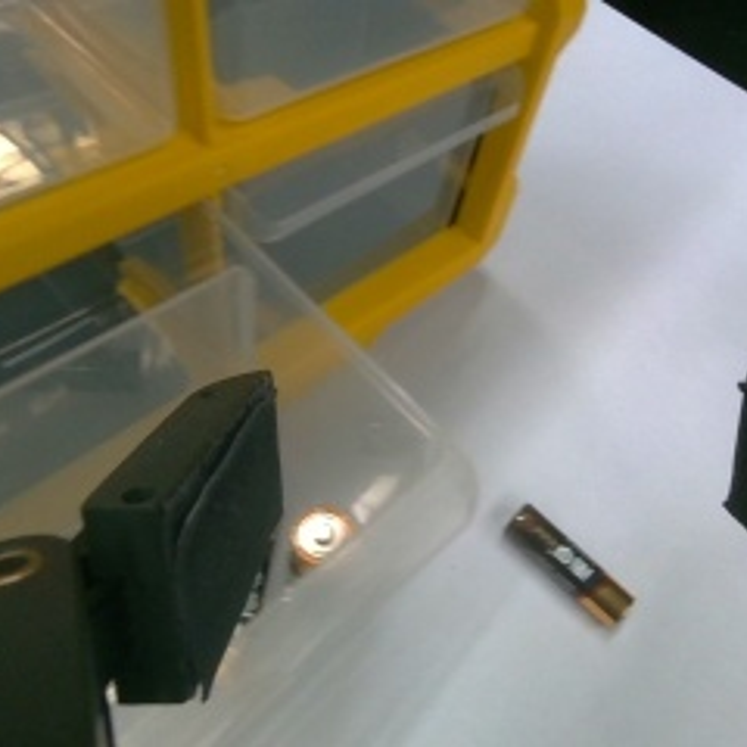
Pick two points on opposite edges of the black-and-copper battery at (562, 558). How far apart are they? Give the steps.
Actual size ≈ 4.8 cm
Edge pixels: (516, 513), (621, 615)
Size in pixels = √((621 - 516)² + (615 - 513)²) = 146 px
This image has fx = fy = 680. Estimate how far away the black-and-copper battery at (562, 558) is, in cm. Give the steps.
Depth = focal length × actual size / size in pixels = 680 × 4.8 / 146 = 22.4 cm
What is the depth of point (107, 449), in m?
0.177
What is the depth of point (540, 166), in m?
0.368
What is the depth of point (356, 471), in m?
0.247
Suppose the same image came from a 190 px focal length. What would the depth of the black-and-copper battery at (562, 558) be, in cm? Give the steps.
Depth = focal length × actual size / size in pixels = 190 × 4.8 / 146 = 6.2 cm
